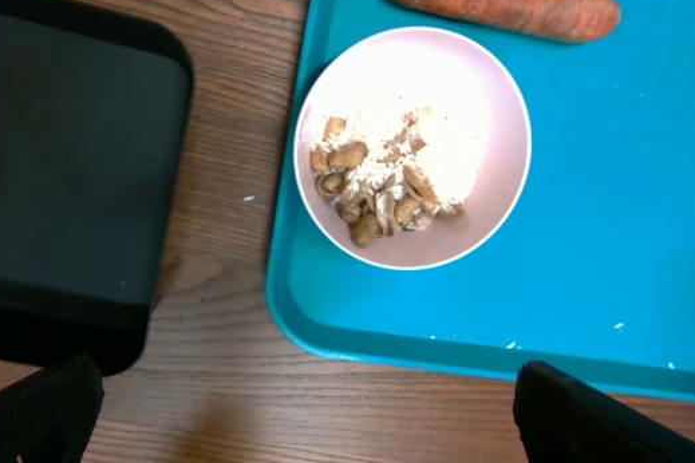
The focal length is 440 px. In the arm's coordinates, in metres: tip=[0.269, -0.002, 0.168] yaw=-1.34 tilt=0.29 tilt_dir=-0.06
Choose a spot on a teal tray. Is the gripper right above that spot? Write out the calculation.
Teal tray: at (595, 288)
Where the gripper would land: (284, 232)
Error right in the image ≈ 0.209 m
Error up in the image ≈ -0.042 m
Image right, in the arm's axes = (cos(yaw), sin(yaw)) = (cos(-1.34), sin(-1.34)) = (0.229, -0.973)
Image up, in the arm's axes = (-sin(yaw), cos(yaw)) = (0.973, 0.229)
Move = error right × image right + error up × image up = 0.209 × (0.229, -0.973) + (-0.042) × (0.973, 0.229) = (0.007, -0.213) m
Goal = tip + move = (0.269, -0.002) + (0.007, -0.213) = (0.276, -0.215) m
Length of the move = √(0.007² + (-0.213)²) = 0.213 m
Lined up (within 0.02 m)? 0.213 ≥ 0.02, so no
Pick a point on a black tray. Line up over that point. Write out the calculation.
Black tray: at (35, 82)
Where the gripper would land: (284, 232)
Error right in the image ≈ -0.137 m
Error up in the image ≈ 0.083 m
Image right, in the arm's axes = (cos(yaw), sin(yaw)) = (cos(-1.34), sin(-1.34)) = (0.229, -0.973)
Image up, in the arm's axes = (-sin(yaw), cos(yaw)) = (0.973, 0.229)
Move = error right × image right + error up × image up = -0.137 × (0.229, -0.973) + 0.083 × (0.973, 0.229) = (0.049, 0.152) m
Goal = tip + move = (0.269, -0.002) + (0.049, 0.152) = (0.318, 0.150) m
Length of the move = √(0.049² + 0.152²) = 0.160 m
Lined up already (within 0.02 m)? 0.160 ≥ 0.02, so no
